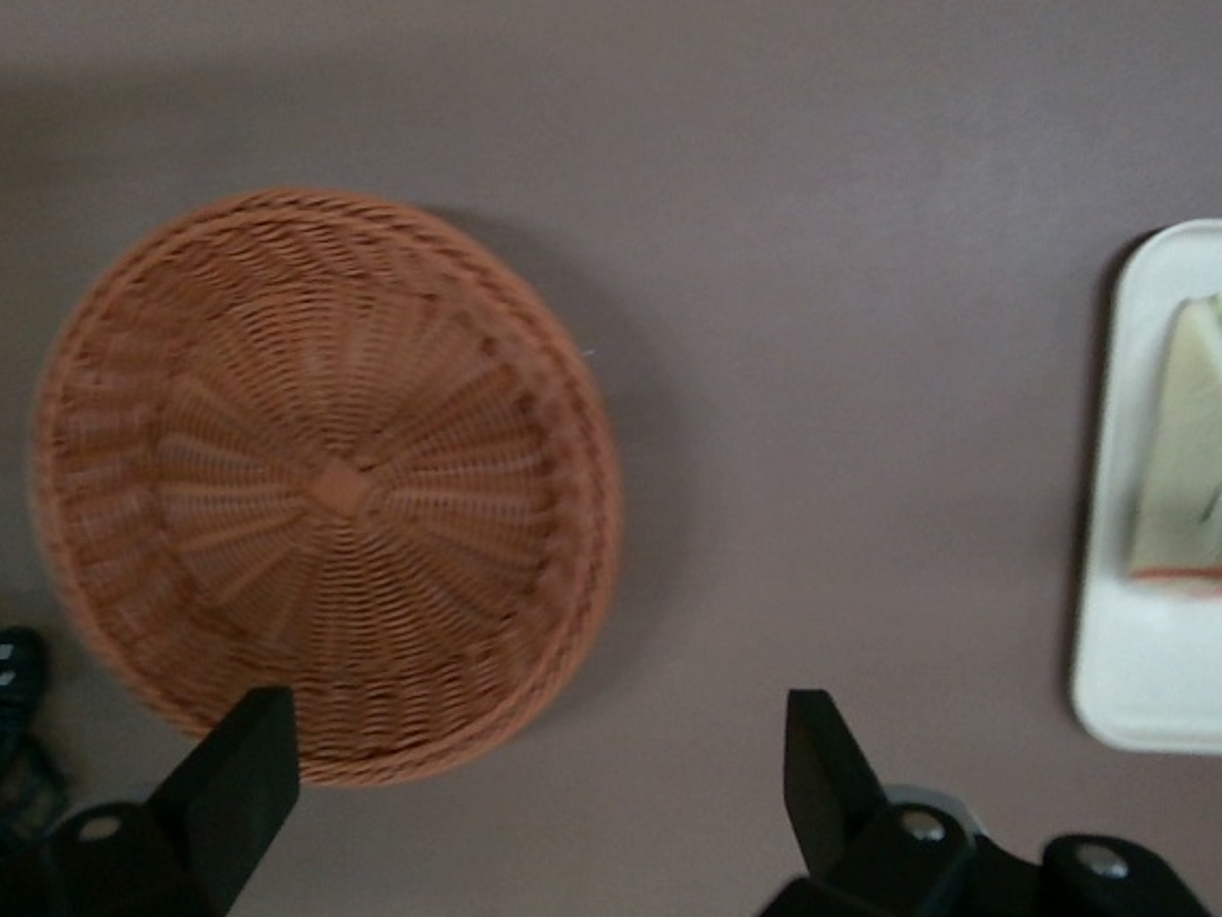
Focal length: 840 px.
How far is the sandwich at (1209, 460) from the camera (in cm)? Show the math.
Physical size ≈ 14.1 cm
Endpoints: (1209, 299), (1209, 589)
Apparent size = 589 - 299 = 290 px
Depth = focal length * physical size / apparent size = 840 * 14.1 / 290 = 40.8 cm
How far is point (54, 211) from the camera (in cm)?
44.0
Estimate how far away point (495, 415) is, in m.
0.424
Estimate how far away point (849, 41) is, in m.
0.393
